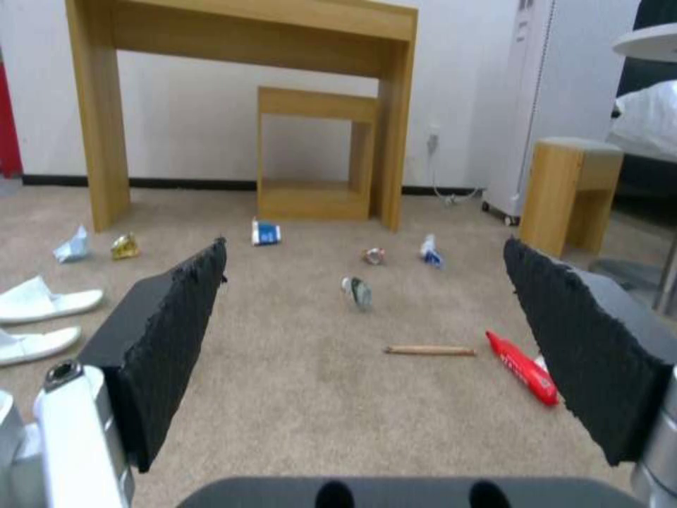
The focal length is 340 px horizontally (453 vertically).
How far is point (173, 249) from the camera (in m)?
1.312
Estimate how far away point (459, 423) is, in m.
0.727
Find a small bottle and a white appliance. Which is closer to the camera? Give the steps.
Small bottle: pixel (355, 288), depth ≈ 104.0 cm
White appliance: pixel (563, 71), depth ≈ 175.7 cm
Comparison: 104.0 < 175.7
Answer: small bottle
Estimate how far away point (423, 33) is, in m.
2.122
